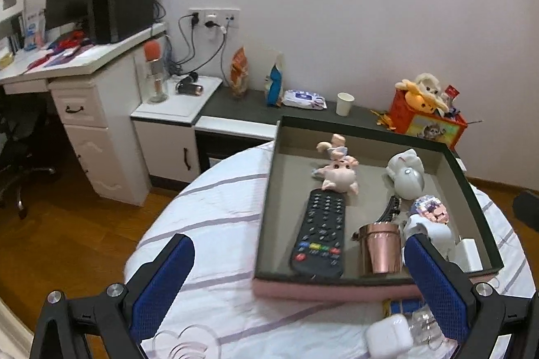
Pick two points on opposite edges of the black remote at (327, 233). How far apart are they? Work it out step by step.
True size ~ 4.4 cm
Edge pixels: (298, 232), (344, 234)
Size in the image = sqrt((344 - 298)**2 + (234 - 232)**2) = 46 px
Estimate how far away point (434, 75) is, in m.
1.067
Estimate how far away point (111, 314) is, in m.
0.049
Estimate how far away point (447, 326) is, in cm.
6.2
